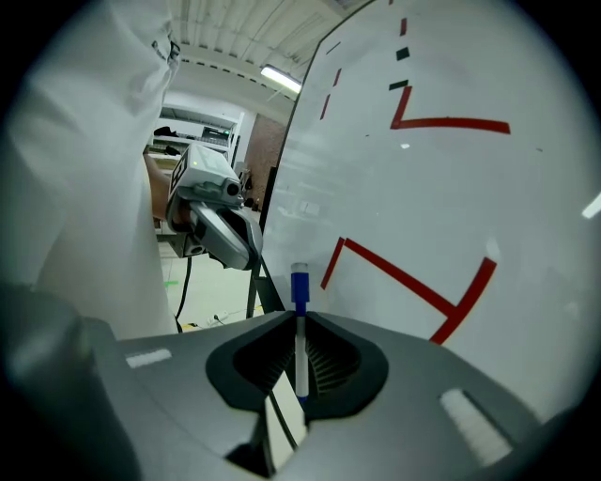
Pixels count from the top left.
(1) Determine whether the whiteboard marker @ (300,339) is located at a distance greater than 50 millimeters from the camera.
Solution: yep
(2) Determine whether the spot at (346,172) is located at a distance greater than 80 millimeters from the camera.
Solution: yep
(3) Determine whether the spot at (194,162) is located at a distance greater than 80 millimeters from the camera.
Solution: yep
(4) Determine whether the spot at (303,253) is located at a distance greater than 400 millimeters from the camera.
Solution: nope
